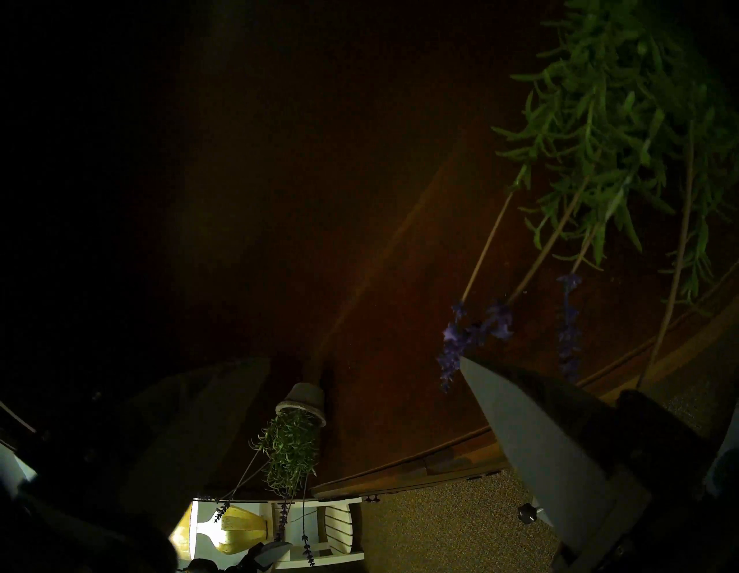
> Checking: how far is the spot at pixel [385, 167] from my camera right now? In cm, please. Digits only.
33.7
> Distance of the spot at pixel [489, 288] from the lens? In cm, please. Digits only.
24.0
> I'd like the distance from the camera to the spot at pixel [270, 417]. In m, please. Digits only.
0.647
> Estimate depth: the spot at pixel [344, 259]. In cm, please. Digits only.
44.7
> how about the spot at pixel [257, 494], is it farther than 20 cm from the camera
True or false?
true
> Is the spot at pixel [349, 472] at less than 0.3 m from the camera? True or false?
false
